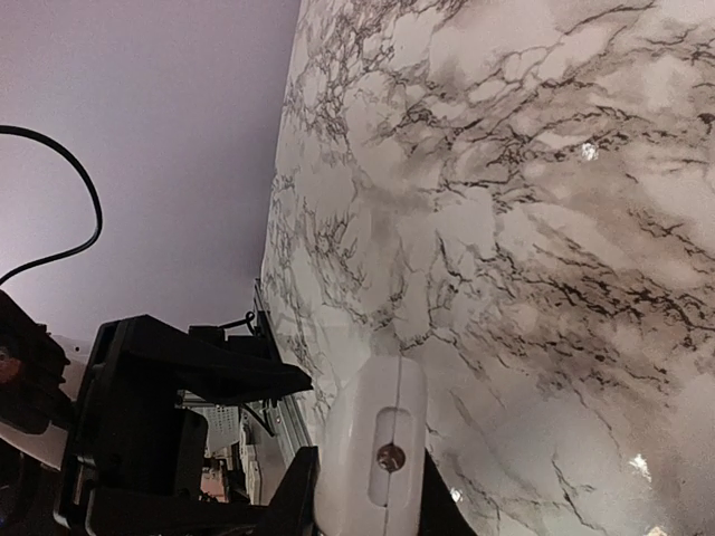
* **camera range to the spot at (334,63):** 35cm.
* **distance from the spot at (432,225) to the spot at (448,498):** 14cm.
* **the spot at (329,296)/the spot at (449,84) farther from lens:** The spot at (329,296).
* **direct distance the spot at (449,84)–the spot at (299,76):** 39cm.
* **estimated depth of the spot at (327,189):** 35cm.
* **camera depth of the spot at (299,76):** 50cm.
* **deeper of the spot at (432,225) and the spot at (448,498):** The spot at (432,225).
